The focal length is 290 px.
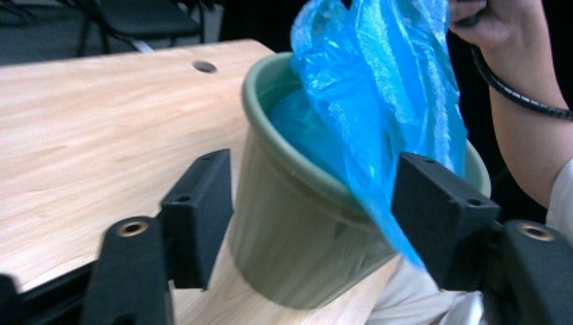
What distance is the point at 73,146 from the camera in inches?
14.54

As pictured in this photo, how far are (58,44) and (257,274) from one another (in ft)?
6.208

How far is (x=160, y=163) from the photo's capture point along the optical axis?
15.57 inches

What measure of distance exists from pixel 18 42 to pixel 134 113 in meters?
1.586

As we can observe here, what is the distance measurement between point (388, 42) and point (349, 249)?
0.492 feet

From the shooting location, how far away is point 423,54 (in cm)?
19.3

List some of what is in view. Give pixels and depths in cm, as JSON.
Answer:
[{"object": "pot", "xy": [291, 249], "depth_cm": 24.3}, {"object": "bag", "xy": [377, 81], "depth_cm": 18.7}]

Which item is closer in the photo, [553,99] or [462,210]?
[462,210]

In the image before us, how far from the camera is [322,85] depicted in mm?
191

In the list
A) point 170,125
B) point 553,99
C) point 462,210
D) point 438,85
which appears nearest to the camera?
point 462,210

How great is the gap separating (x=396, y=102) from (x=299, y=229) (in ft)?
0.372

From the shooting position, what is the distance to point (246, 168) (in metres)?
0.251

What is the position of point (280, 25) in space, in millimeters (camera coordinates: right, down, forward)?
(-31, -691, 1469)

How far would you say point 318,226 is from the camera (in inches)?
8.28

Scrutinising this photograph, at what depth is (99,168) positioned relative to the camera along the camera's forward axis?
0.359 m

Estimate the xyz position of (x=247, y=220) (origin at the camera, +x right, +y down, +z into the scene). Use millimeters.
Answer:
(-36, 53, 274)

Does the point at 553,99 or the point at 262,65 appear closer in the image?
the point at 262,65

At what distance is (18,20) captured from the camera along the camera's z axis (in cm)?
158.6
